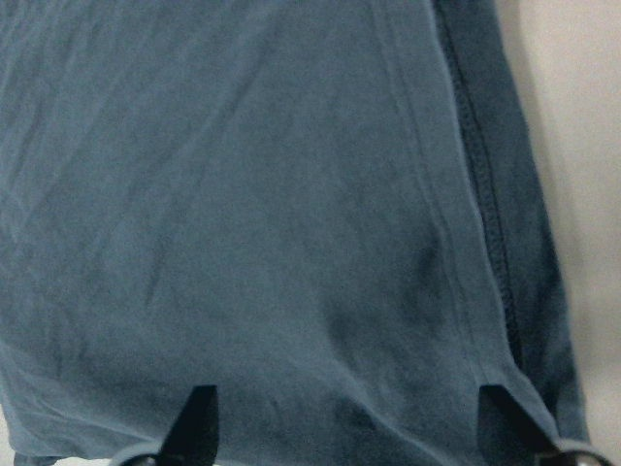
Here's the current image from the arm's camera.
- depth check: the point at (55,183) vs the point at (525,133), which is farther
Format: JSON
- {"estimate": "point at (55,183)"}
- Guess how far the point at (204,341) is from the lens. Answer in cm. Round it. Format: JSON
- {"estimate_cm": 22}
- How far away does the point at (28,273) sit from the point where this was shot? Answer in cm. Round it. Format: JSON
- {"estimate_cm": 28}
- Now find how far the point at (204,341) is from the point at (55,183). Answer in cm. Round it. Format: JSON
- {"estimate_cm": 13}
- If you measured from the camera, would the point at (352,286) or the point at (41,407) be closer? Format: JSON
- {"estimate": "point at (352,286)"}
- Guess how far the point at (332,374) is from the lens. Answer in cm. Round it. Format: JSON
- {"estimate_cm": 20}
